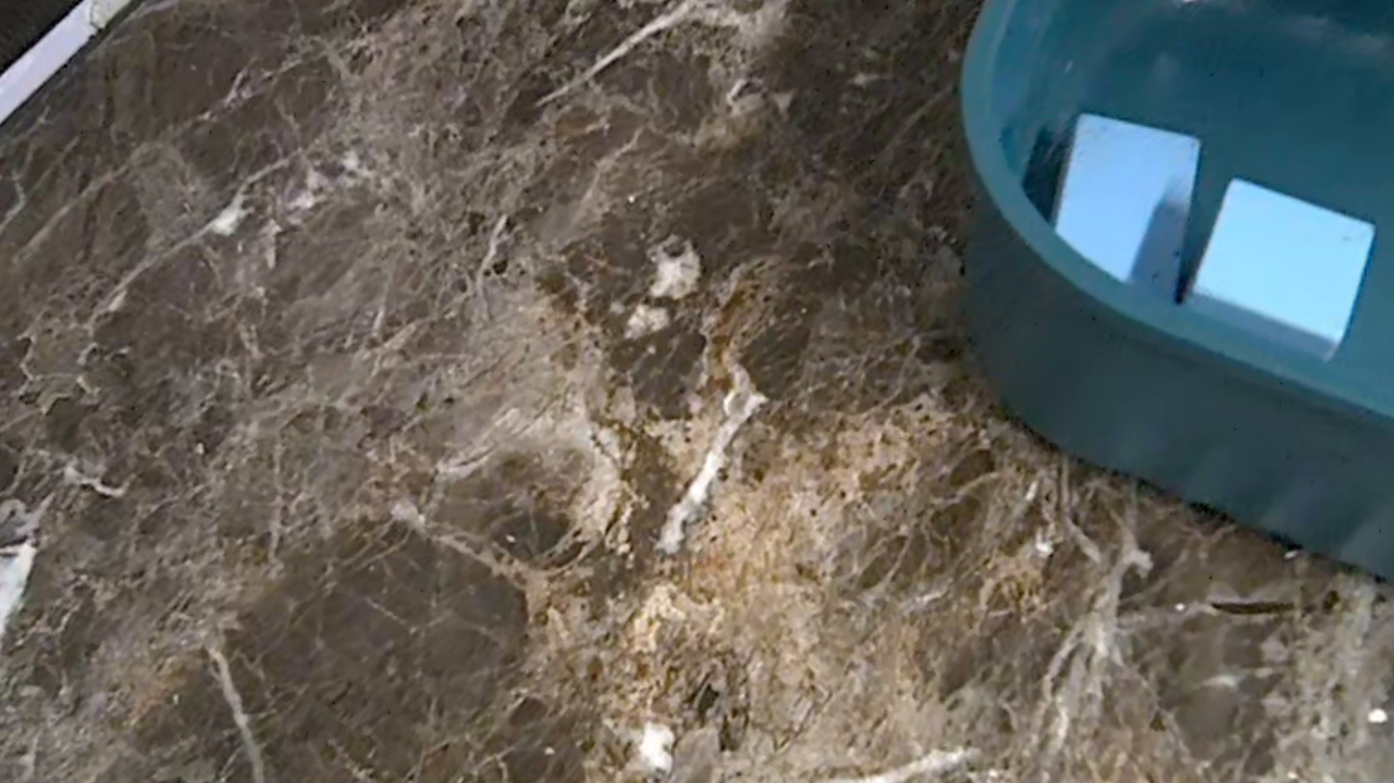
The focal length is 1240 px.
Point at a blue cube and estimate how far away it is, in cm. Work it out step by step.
Location: (1280, 258)
Edges: (1205, 243), (1358, 296)
Apparent span = √((1358 − 1205)² + (296 − 243)²) = 162 px
True span ≈ 3.1 cm
Distance = focal length × true span ÷ apparent span = 1240 × 3.1 ÷ 162 = 23.7 cm
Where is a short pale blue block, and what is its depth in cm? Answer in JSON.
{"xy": [1120, 204], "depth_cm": 27.5}
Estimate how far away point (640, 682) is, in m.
0.251
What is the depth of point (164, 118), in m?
0.316
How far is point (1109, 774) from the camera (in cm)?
24.1
